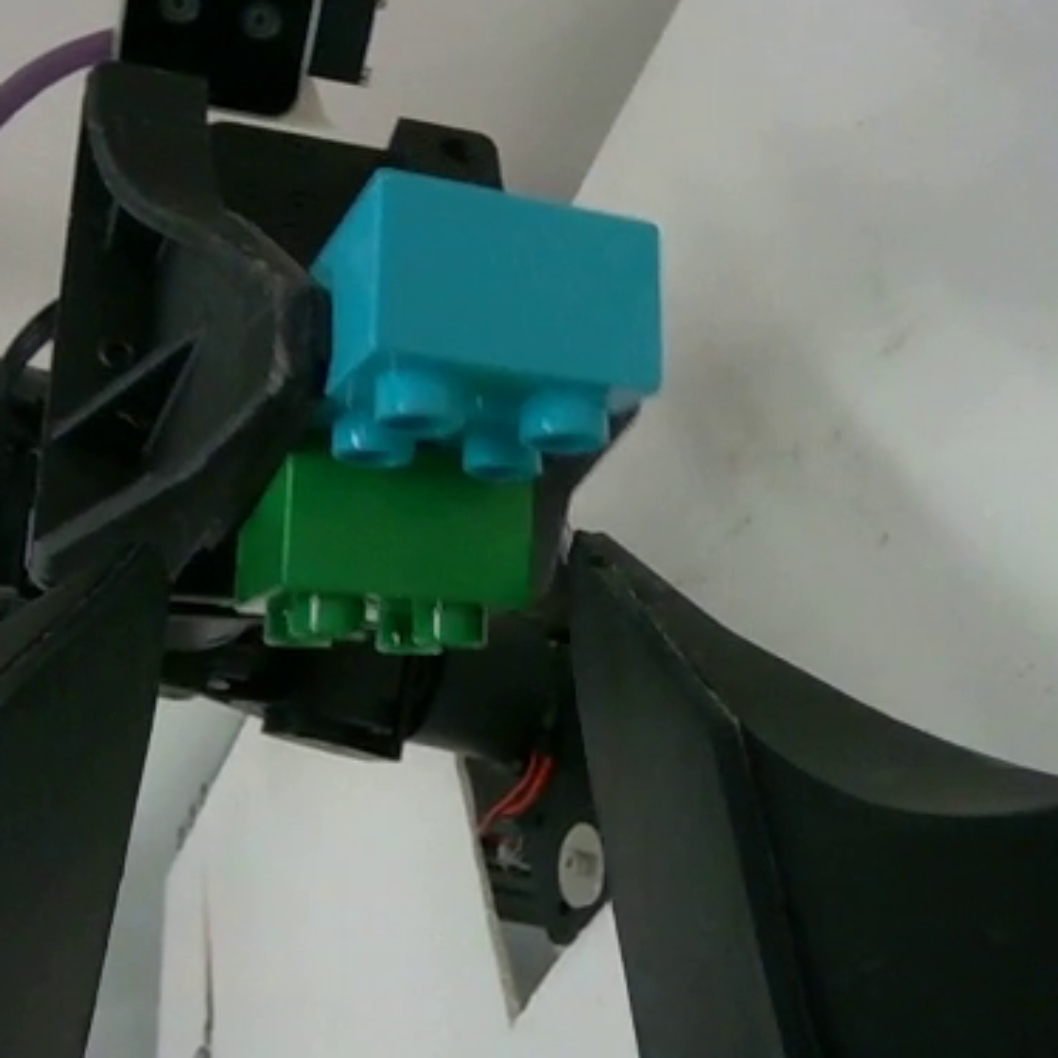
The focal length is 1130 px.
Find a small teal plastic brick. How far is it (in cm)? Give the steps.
Position in the image: (492, 313)
Edges: (334, 312), (658, 348)
Size in pixels = √((658 − 334)² + (348 − 312)²) = 326 px
Physical size ≈ 3.4 cm
Distance from the camera = focal length × physical size / size in pixels = 1130 × 3.4 / 326 = 11.8 cm
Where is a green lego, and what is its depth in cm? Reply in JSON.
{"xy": [404, 554], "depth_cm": 13.9}
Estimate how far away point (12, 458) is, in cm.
26.4
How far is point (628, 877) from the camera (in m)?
0.11
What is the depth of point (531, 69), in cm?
65.3
